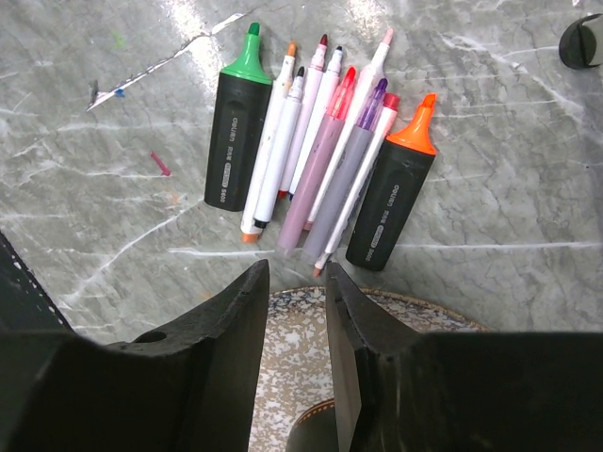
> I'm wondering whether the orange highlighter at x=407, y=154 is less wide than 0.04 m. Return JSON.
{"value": true}
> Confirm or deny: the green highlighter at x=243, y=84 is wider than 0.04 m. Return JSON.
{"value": false}
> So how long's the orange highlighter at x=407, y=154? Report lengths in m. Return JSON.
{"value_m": 0.10}
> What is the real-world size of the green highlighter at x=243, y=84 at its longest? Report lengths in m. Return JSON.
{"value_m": 0.10}
